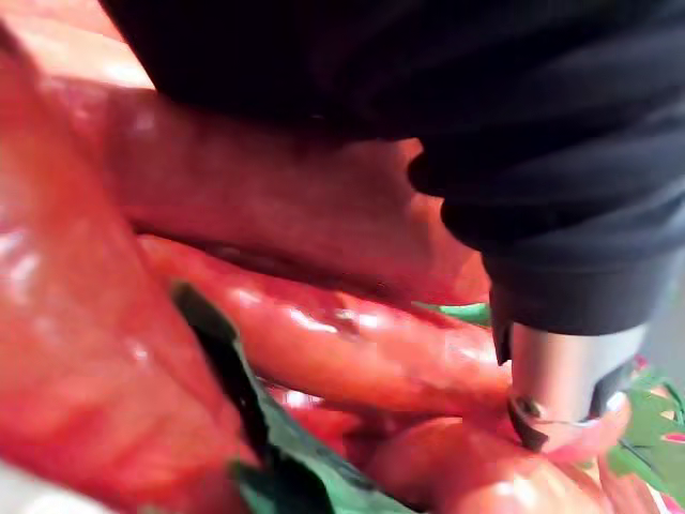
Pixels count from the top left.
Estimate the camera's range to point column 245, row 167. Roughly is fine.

Point column 245, row 167 sits about 0.08 m away.

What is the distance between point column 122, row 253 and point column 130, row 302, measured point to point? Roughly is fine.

They're about 0.01 m apart.

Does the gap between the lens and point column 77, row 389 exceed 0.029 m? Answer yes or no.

Yes

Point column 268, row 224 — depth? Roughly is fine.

0.09 m.

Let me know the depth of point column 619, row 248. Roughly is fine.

Point column 619, row 248 sits about 0.04 m away.

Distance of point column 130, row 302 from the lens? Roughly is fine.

Depth: 0.06 m.

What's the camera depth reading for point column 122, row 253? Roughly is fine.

Roughly 0.07 m.

